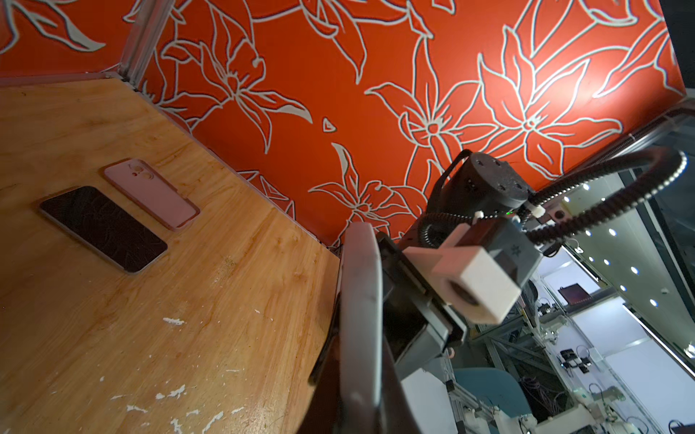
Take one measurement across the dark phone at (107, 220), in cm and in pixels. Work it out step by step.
Real size ≈ 7.1 cm
Edge pixels: (90, 246), (118, 205)
Size in the image = √((118 - 90)² + (246 - 205)²) = 50 px
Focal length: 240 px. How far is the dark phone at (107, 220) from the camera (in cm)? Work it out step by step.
Depth = focal length × real size / size in the image = 240 × 7.1 / 50 = 34.1 cm
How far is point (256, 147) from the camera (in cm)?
71.1
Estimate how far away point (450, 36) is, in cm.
55.9
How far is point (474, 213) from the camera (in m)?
0.201
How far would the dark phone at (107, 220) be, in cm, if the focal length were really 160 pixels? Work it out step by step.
Depth = focal length × real size / size in the image = 160 × 7.1 / 50 = 22.7 cm
